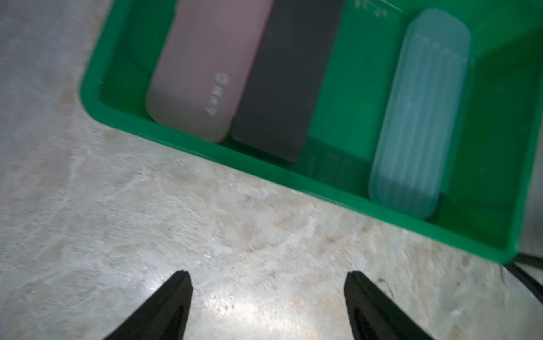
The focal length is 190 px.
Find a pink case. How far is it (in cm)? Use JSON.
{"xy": [195, 92], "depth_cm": 16.5}
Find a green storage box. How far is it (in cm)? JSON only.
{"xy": [476, 222], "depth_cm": 18.7}
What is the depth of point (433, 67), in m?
0.222
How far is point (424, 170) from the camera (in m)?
0.214
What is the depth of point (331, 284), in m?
0.207
